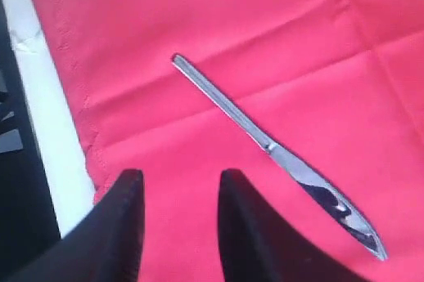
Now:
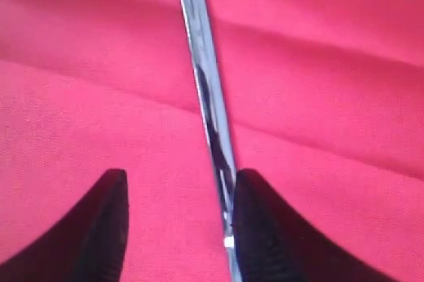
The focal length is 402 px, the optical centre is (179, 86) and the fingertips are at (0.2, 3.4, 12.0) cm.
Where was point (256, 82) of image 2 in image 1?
[230, 75]
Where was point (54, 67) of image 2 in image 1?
[145, 129]
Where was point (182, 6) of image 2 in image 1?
[178, 67]
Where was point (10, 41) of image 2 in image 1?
[123, 130]
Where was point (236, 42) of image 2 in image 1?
[210, 65]
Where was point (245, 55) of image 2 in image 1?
[218, 67]
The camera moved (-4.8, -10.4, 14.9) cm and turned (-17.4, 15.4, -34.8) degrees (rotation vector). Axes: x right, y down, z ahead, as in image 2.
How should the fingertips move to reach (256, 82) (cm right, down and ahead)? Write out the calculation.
Match in image 1: (230, 75)
Lens distortion: small
Corrected for the turn = (230, 75) rotated by (17.4, -15.4, 34.8) degrees = (162, -45)
Disparity in y = -45 - 82 = -127 px
Pixels from centre = -45 - 86 = -131 px
Depth = (focal length · move down - pixels from centre · move ahead) / disparity = (402 · (-10.4) - (-131) · 14.9) / (-127) = (-4180.8 - (-1951.9)) / (-127) = -2228.9 / (-127) = 17.6 cm
Right of the camera = (x - centre x) · depth / focal length = (256 - 179) · 17.6 / 402 = 3.4 cm
Down from the camera = (y - centre y) · depth / focal length = (82 - 86) · 17.6 / 402 = -0.2 cm
Offset = (right, down, depth) - fingertips = (3.4, -0.2, 17.6) - (0.2, 3.4, 12.0) = (3.2, -3.6, 5.6) cm
Would closing now pinch that exact spot? no
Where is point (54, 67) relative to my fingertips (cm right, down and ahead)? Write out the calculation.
Match in image 1: (145, 129)
Lens distortion: small
Corrected for the turn = (145, 129) rotated by (17.4, -15.4, 34.8) degrees = (53, -53)
Disparity in y = -53 - 67 = -120 px
Pixels from centre = -53 - 86 = -139 px
Depth = (focal length · move down - pixels from centre · move ahead) / disparity = (402 · (-10.4) - (-139) · 14.9) / (-120) = (-4180.8 - (-2071.1)) / (-120) = -2109.7 / (-120) = 17.6 cm
Right of the camera = (x - centre x) · depth / focal length = (54 - 179) · 17.6 / 402 = -5.5 cm
Down from the camera = (y - centre y) · depth / focal length = (67 - 86) · 17.6 / 402 = -0.8 cm
Offset = (right, down, depth) - fingertips = (-5.5, -0.8, 17.6) - (0.2, 3.4, 12.0) = (-5.7, -4.2, 5.6) cm
Would closing now pinch that exact spot? no
